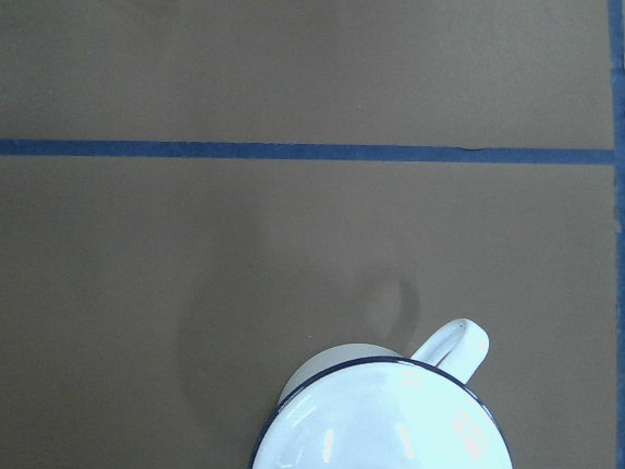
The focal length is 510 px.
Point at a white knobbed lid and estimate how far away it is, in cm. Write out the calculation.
Position in the image: (383, 441)
Edges: (260, 440), (503, 440)
Apparent span = 503 − 260 = 243 px
Actual span ≈ 9.9 cm
Depth = focal length × actual span / apparent span = 510 × 9.9 / 243 = 20.8 cm
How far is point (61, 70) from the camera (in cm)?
30.8
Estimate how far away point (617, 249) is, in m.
0.317
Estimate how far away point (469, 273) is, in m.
0.314
